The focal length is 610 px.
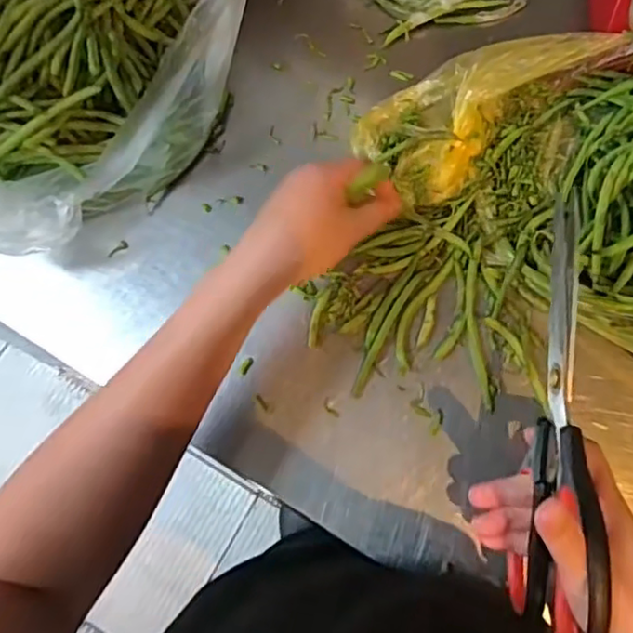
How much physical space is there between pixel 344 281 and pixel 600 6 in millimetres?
323

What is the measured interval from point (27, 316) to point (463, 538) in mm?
373

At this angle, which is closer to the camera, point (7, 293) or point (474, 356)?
point (474, 356)

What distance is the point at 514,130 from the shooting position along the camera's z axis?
1.493 ft

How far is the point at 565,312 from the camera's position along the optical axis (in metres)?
0.34

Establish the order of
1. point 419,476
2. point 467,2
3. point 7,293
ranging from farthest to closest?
point 7,293, point 467,2, point 419,476

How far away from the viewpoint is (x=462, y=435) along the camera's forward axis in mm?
426

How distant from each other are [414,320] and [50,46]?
1.069ft

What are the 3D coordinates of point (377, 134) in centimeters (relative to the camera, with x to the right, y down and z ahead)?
(5.1, -14.7, 46.7)

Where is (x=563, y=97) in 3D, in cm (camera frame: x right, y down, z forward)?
(20.8, -18.3, 45.8)

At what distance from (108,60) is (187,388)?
25.8cm

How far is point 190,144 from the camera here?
465 millimetres

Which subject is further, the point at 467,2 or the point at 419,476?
the point at 467,2

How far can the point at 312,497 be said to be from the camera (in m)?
0.43

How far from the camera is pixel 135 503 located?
0.38m

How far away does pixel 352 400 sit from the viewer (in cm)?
44.3

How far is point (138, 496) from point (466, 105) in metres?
0.33

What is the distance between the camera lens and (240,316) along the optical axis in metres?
0.36

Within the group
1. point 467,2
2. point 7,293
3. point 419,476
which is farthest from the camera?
point 7,293

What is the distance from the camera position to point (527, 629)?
1.112 feet

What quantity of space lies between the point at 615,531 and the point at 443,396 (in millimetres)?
148

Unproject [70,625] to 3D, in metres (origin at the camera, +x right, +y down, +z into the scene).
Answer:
(-0.116, 0.147, 0.375)
